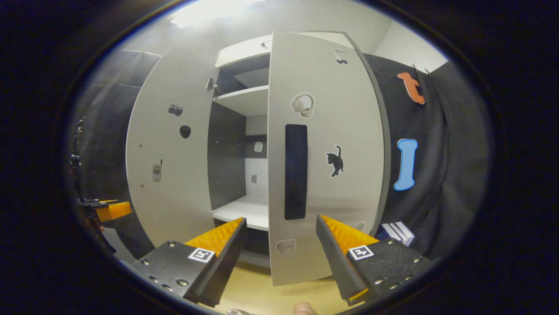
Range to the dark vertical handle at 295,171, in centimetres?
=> The depth is 22 cm.
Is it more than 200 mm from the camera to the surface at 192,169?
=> Yes.
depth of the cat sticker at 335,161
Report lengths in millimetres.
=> Its depth is about 228 mm.
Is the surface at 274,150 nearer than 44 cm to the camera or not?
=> Yes.
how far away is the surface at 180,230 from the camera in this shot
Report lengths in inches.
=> Roughly 10 in from the viewpoint.
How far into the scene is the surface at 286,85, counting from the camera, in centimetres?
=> That's 21 cm.
